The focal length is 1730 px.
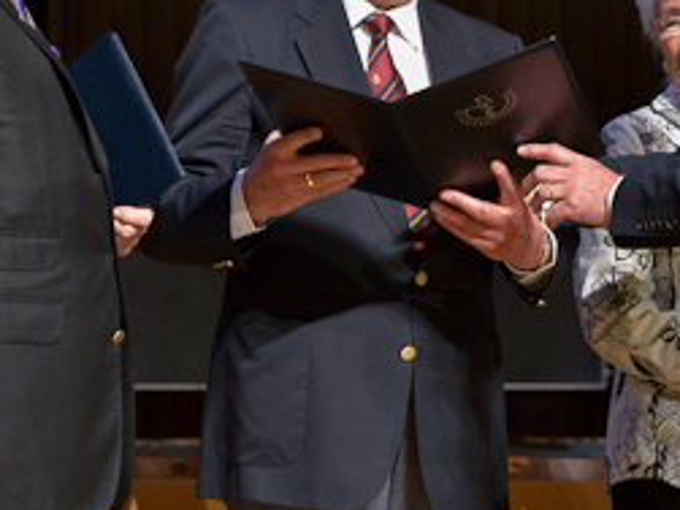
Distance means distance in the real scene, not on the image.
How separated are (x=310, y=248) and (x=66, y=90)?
1.60 feet

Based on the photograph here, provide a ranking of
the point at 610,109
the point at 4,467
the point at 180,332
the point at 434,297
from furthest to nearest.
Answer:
1. the point at 610,109
2. the point at 180,332
3. the point at 434,297
4. the point at 4,467

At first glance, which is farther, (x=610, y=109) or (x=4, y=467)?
(x=610, y=109)

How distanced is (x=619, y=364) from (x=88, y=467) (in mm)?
985

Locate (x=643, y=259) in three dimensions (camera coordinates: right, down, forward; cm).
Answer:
(48, 1, 269)

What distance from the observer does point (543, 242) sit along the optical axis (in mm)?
2400

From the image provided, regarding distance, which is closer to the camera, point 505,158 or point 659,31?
point 505,158

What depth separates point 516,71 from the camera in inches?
81.4

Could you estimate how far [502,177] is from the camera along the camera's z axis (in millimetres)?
2272

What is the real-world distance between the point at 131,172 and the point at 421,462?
558mm

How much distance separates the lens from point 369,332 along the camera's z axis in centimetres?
240

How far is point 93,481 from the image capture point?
2.06m

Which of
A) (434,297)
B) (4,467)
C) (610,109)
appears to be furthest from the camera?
(610,109)

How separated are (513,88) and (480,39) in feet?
1.93

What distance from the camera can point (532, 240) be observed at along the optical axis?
2.35 meters

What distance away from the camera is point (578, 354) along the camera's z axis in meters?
5.18

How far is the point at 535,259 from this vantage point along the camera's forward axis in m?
2.42

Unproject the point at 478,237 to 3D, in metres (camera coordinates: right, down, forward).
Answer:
(0.19, -0.02, 2.32)

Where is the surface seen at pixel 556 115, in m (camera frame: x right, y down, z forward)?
(0.28, -0.18, 2.20)

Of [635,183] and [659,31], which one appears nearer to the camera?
[635,183]

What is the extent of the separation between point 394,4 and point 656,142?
0.52 m

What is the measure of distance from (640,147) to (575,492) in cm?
96

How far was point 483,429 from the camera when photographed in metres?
2.47
